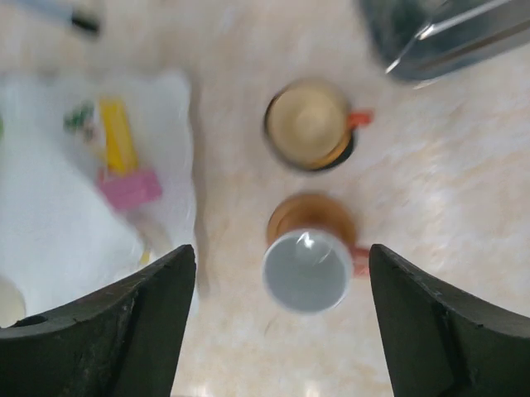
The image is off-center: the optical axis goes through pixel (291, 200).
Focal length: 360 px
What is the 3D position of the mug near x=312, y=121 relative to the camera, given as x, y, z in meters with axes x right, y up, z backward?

(0.017, 0.063, -0.286)

